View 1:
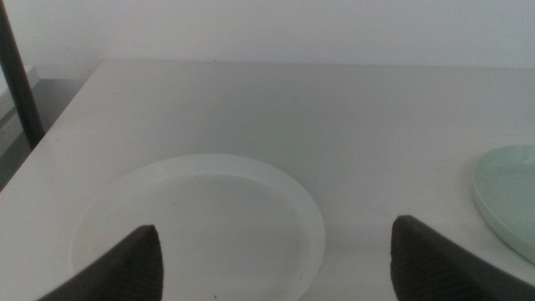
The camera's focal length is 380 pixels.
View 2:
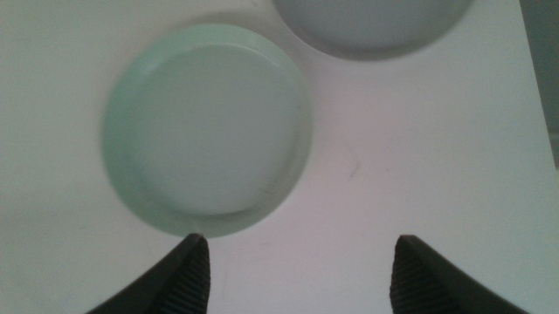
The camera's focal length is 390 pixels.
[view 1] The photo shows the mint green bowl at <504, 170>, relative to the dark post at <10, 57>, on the right.
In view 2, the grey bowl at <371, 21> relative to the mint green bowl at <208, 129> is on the right.
